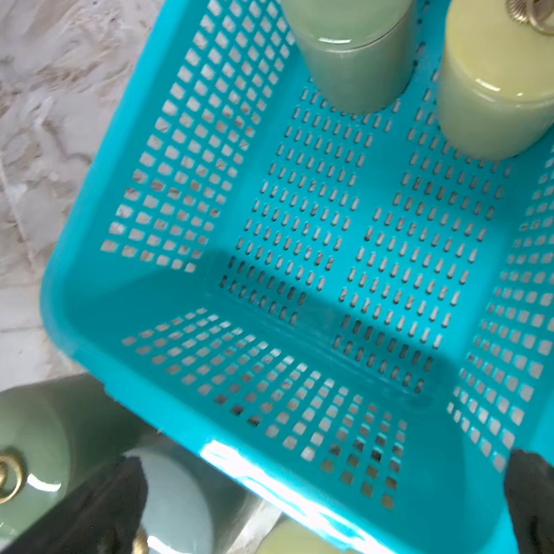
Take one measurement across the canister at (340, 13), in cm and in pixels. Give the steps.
Real span ≈ 7.2 cm
Edge pixels: (284, 13), (413, 13)
Span in pixels = 413 - 284 = 129 px
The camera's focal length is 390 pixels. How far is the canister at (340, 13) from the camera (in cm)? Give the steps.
Distance from the camera = focal length × real span / span in pixels = 390 × 7.2 / 129 = 21.8 cm
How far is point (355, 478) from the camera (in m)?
0.183
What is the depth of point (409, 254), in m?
0.274
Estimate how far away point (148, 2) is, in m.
0.354
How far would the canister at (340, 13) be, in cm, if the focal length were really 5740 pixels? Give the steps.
Distance from the camera = focal length × real span / span in pixels = 5740 × 7.2 / 129 = 320.4 cm
